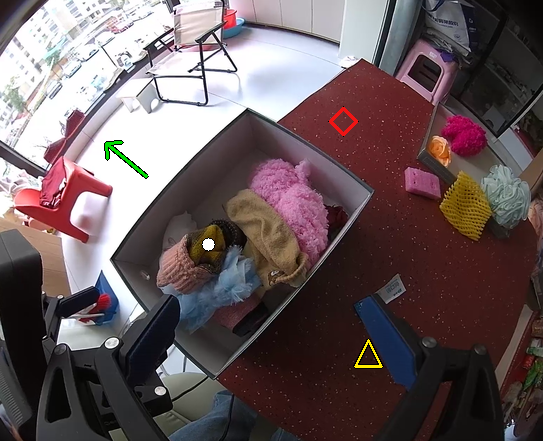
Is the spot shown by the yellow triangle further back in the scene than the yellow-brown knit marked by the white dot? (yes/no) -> Yes
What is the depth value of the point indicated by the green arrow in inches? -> In camera coordinates, the point indicated by the green arrow has a depth of 45.3 inches.
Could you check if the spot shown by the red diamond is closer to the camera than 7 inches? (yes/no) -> No
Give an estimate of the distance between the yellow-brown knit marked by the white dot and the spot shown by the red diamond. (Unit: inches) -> The distance from the yellow-brown knit marked by the white dot to the spot shown by the red diamond is 13.0 inches.
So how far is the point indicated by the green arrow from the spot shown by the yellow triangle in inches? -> From the point indicated by the green arrow to the spot shown by the yellow triangle it is 70.0 inches.
